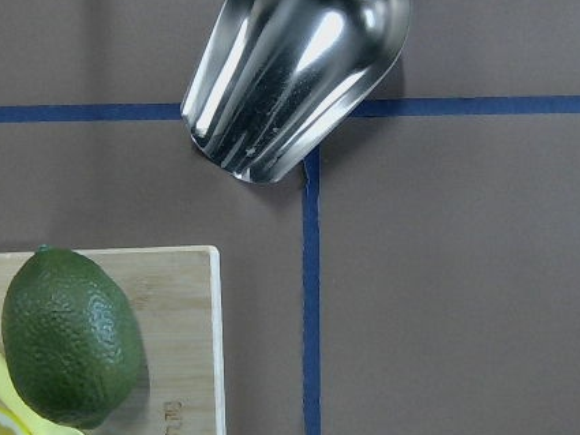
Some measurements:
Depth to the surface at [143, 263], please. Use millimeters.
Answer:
Approx. 358 mm.
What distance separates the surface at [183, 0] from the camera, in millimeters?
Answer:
Approx. 375 mm.
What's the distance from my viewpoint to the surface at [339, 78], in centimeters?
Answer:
Approx. 34.4 cm.
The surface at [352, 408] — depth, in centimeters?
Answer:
Approx. 36.8 cm.
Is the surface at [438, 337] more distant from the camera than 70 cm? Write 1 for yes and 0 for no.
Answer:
0
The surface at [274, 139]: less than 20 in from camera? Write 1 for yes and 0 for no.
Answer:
1
